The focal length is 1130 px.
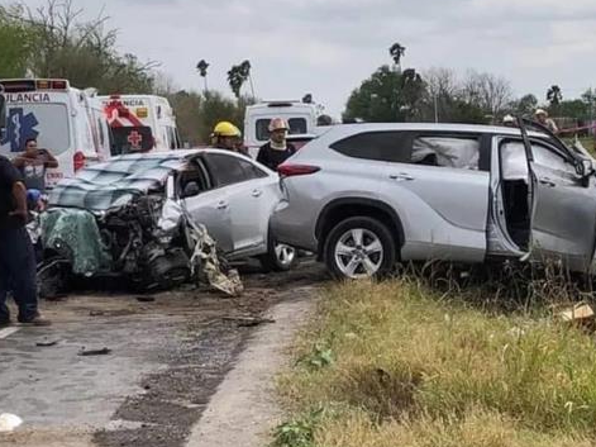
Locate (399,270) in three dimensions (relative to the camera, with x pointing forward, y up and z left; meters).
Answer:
(11.34, -0.47, -1.02)

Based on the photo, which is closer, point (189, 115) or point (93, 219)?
point (93, 219)

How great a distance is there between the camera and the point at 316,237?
11531 mm

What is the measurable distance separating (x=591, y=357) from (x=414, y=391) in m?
1.04

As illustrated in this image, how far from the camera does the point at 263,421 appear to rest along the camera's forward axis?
6466mm

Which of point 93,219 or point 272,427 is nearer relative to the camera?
point 272,427

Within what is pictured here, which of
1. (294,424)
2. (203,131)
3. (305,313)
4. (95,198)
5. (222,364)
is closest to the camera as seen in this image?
(294,424)

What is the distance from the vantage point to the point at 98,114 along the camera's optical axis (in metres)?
18.7

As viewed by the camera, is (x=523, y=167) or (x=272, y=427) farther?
(x=523, y=167)

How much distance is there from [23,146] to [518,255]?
26.1 ft

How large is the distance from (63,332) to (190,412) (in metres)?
3.27

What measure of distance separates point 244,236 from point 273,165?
2.28 m

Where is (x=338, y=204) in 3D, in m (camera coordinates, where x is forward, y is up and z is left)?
(11.40, 0.19, -0.41)

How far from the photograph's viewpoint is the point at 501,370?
6.14 m

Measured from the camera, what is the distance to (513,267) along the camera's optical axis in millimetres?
10932

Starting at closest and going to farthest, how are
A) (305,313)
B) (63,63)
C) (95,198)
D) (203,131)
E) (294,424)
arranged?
(294,424), (305,313), (95,198), (63,63), (203,131)

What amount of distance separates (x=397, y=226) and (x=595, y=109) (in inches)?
1275

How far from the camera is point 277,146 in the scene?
15.0 meters

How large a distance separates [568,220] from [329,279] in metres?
2.78

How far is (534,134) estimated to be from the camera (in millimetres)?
11001

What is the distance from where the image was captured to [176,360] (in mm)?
8618

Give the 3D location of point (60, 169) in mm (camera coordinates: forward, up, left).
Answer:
(15747, 758, 3311)

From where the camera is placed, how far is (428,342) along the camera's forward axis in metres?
6.97
